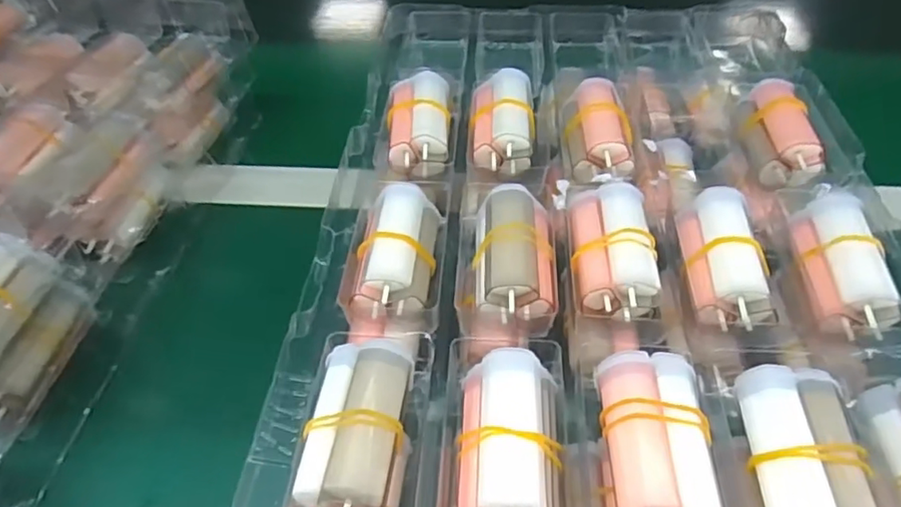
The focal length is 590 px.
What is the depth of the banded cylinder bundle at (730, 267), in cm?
27.3
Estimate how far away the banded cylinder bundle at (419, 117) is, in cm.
34.7
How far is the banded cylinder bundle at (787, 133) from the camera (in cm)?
32.9
